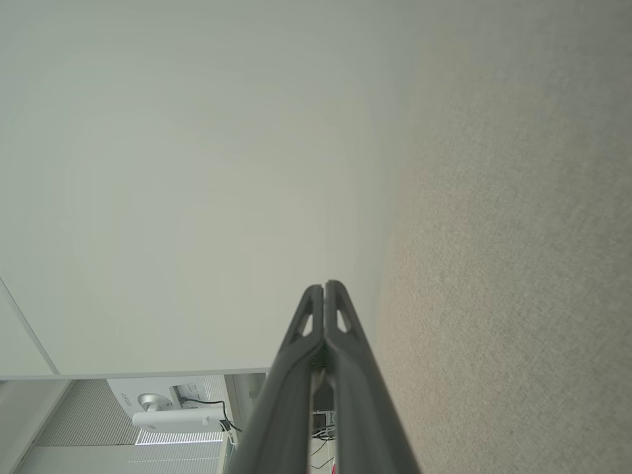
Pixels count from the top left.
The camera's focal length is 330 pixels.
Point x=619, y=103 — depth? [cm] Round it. 11 cm.
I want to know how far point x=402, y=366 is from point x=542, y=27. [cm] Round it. 30 cm.
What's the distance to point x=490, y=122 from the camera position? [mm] 192 mm.
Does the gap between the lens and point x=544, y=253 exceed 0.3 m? No.
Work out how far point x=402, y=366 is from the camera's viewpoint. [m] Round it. 0.33 m.
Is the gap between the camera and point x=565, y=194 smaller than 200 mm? Yes.
